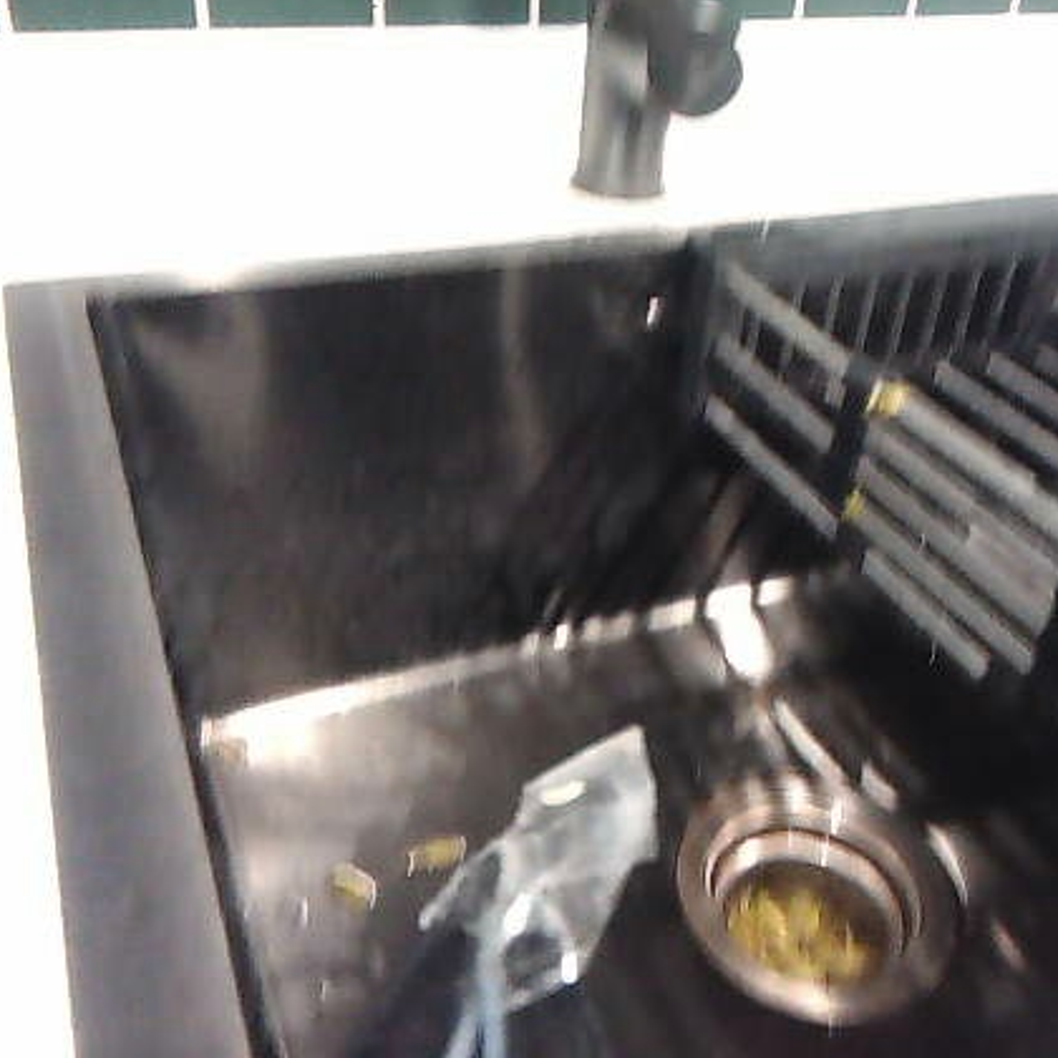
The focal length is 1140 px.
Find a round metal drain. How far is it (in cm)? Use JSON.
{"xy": [819, 900], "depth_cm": 47.9}
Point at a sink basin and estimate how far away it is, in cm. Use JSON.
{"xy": [394, 530], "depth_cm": 49.0}
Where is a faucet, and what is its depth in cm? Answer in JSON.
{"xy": [663, 56], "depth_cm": 43.5}
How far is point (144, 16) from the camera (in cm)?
48.5
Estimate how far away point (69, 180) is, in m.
0.487
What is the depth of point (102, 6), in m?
0.476
